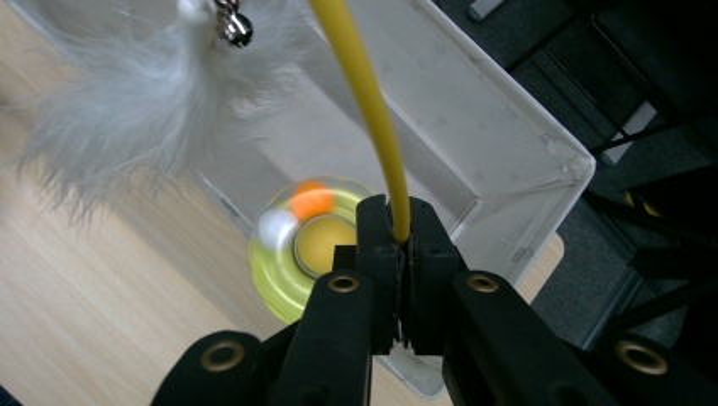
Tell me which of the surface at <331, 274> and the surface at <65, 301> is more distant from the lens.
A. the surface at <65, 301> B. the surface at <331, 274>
A

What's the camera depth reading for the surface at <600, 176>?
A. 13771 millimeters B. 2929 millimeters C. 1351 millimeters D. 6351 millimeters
C

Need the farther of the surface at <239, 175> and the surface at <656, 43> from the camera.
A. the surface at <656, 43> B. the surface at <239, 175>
A

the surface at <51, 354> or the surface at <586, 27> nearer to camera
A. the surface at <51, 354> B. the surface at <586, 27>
A

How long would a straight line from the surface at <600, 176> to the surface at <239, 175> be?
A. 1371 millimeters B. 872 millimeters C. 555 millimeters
A

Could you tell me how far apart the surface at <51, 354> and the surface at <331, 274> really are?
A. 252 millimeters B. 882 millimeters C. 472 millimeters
C

